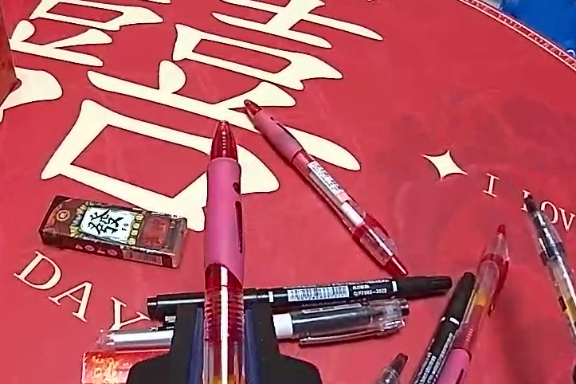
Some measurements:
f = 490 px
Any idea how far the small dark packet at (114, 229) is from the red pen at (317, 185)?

10.7 centimeters

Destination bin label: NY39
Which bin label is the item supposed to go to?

NY39

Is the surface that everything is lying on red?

Yes, the surface is red.

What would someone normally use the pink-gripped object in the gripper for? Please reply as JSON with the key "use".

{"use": "writing"}

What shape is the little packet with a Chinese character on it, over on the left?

a rectangular box

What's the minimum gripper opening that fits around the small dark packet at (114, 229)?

2.5 centimeters

